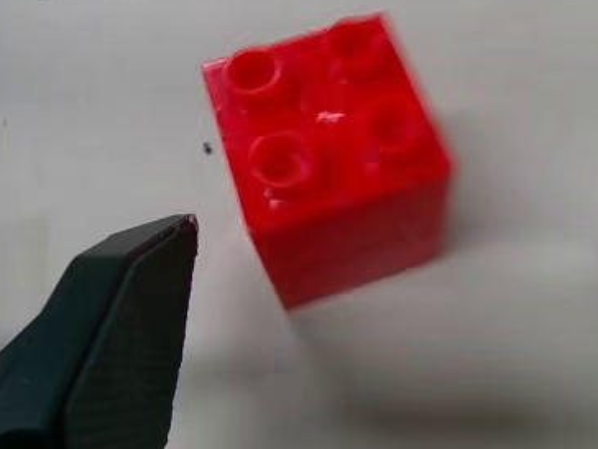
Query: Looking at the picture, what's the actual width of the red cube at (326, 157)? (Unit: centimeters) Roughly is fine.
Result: About 3 centimeters
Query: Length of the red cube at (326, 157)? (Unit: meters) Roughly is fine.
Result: About 0.04 meters
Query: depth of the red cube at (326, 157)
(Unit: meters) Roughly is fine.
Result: About 0.09 meters
